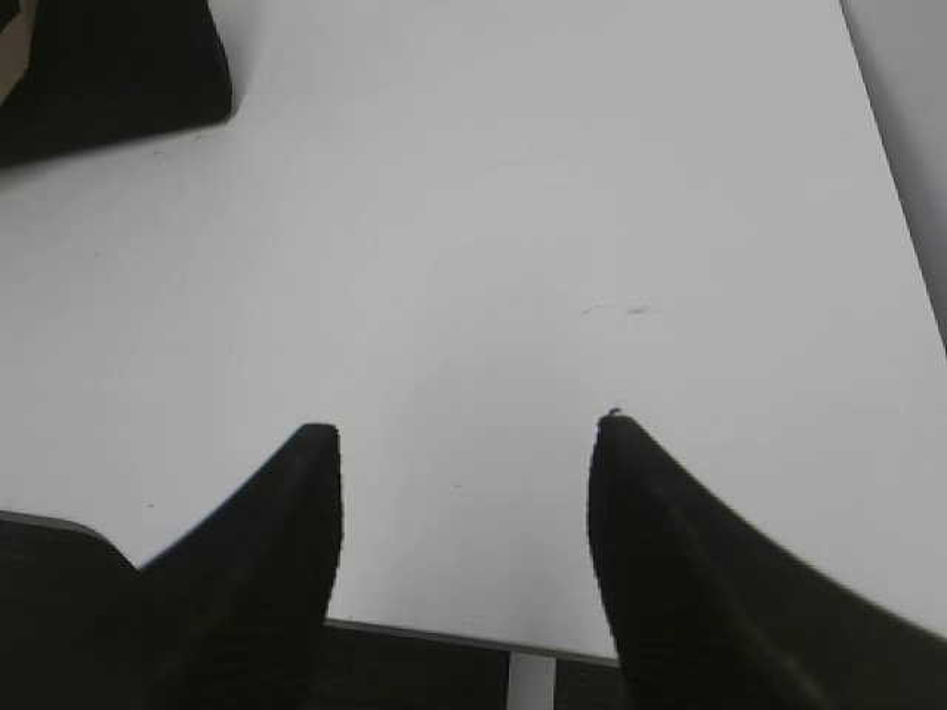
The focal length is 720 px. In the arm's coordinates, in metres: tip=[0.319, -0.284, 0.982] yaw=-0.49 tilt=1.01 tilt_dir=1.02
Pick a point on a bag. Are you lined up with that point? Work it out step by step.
Bag: pixel (120, 73)
Spot straight below the gripper: (408, 682)
Offset right in the picture ~ -0.164 m
Offset up in the picture ~ 0.282 m
Picture right, in the arm's axes = (cos(yaw), sin(yaw)) = (cos(-0.49), sin(-0.49)) = (0.882, -0.471)
Picture up, in the arm's axes = (-sin(yaw), cos(yaw)) = (0.471, 0.882)
Move = offset right * picture right + offset up * picture up = -0.164 * (0.882, -0.471) + 0.282 * (0.471, 0.882) = (-0.012, 0.326) m
Goal = tip + move = (0.319, -0.284) + (-0.012, 0.326) = (0.307, 0.042) m
Distance to move = sqrt((-0.012)**2 + 0.326**2) = 0.326 m
Lined up (within 0.02 m)? 0.326 >= 0.02, so no
